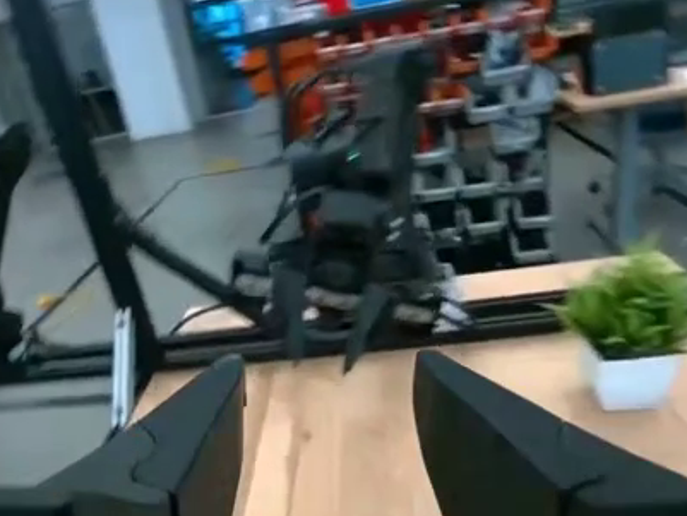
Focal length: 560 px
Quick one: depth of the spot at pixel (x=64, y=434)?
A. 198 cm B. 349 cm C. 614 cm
A
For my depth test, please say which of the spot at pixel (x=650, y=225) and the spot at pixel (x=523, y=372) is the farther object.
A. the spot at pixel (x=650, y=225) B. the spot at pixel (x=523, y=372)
A
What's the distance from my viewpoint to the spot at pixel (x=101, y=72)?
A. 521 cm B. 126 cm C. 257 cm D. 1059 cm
A
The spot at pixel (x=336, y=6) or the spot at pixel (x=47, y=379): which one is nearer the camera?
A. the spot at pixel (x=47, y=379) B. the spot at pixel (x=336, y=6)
A
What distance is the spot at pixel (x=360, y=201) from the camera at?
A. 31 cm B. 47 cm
B
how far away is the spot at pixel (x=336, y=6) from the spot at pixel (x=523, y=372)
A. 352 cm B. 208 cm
B
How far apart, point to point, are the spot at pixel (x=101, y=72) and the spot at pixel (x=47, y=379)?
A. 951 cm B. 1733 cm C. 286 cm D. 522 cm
D
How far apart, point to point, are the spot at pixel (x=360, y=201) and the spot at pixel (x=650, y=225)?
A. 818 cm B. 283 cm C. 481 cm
B
